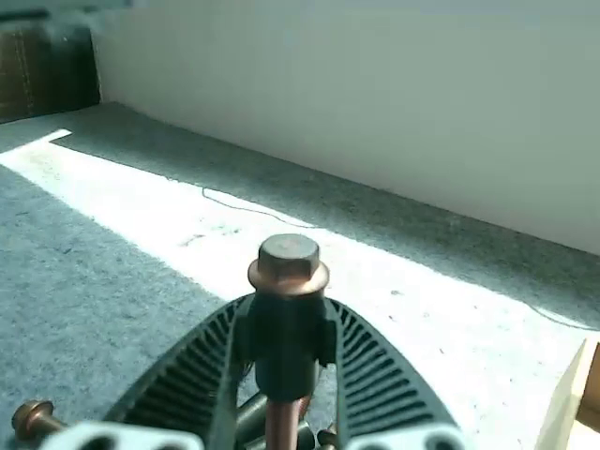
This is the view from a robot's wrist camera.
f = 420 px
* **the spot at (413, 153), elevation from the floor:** 5.4 cm.
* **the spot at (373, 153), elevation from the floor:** 4.1 cm.
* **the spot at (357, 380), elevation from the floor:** 14.4 cm.
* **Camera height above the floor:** 21.8 cm.
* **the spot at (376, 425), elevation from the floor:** 14.6 cm.
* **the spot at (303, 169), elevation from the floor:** 0.0 cm.
